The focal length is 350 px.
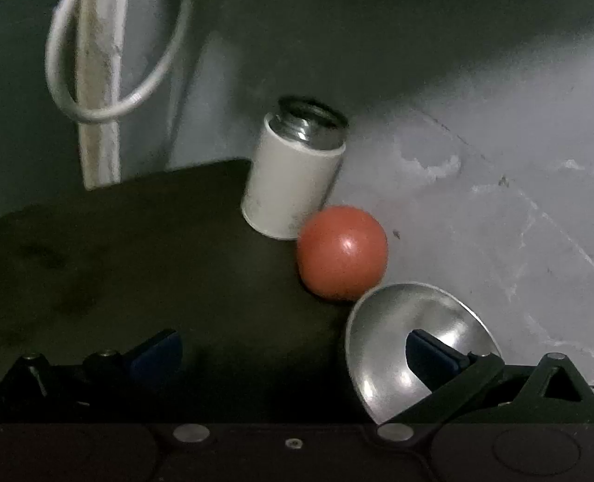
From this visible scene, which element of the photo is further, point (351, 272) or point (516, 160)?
point (351, 272)

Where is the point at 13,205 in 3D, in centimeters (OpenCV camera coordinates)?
(-82.1, -10.7, 75.6)

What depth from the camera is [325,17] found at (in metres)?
0.255

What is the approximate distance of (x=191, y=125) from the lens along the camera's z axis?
48.9 centimetres

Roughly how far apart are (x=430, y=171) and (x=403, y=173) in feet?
0.078

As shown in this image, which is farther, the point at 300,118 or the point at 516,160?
the point at 300,118

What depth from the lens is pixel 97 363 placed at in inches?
3.39

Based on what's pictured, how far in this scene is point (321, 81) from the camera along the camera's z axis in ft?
0.926

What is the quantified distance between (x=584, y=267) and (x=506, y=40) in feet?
0.489

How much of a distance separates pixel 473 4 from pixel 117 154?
558 mm

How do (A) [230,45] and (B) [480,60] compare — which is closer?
(B) [480,60]

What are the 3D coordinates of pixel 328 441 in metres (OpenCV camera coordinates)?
(0.006, 0.036, 0.055)

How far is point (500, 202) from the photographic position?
0.656 ft

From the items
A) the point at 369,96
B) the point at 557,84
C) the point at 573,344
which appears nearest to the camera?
the point at 557,84

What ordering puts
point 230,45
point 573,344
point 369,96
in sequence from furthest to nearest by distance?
point 230,45, point 369,96, point 573,344

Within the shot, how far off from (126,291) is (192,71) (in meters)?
0.360

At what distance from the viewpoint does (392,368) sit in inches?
8.93

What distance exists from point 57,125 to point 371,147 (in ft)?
2.806

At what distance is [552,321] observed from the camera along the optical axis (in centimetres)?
18.6

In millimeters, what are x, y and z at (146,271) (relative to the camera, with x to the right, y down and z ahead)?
(-112, 22, 241)

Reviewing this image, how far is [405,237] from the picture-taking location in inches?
10.53

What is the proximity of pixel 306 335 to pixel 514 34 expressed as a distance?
0.823 feet

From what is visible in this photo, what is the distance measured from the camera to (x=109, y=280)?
22.5 centimetres
